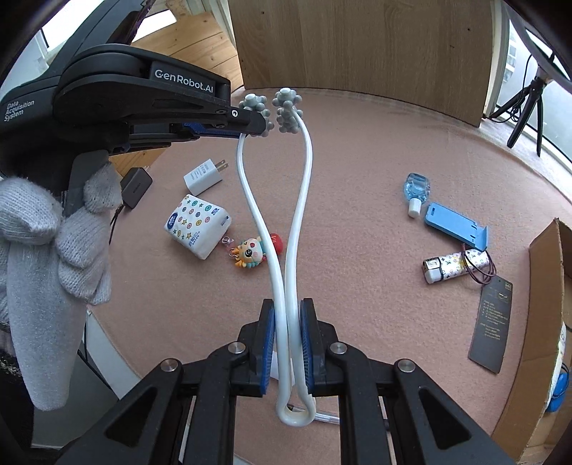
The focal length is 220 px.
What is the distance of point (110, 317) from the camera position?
22.0cm

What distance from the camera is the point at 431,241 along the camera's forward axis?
0.616ft

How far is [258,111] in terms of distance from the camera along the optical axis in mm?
141

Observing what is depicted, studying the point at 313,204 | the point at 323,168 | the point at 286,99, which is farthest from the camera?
the point at 323,168

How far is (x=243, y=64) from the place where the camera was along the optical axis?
39.2cm

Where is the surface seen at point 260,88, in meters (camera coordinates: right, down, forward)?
(-0.064, -0.392, 0.433)

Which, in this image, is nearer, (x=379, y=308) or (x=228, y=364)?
(x=228, y=364)

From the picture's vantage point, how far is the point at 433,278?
0.163 m

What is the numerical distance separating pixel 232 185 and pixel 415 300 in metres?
0.249

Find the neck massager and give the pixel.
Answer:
(299, 200)

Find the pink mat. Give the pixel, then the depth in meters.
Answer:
(358,172), 0.245 meters

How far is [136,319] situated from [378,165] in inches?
13.91

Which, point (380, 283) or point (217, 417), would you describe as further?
point (380, 283)

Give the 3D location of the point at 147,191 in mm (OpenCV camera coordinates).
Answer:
(-245, -100, 321)

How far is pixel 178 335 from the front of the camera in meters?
0.194

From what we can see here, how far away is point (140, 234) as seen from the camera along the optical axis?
10.78 inches

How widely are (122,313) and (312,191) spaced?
288mm

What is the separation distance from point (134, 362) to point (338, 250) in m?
0.262

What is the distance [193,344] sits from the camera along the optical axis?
0.615 ft
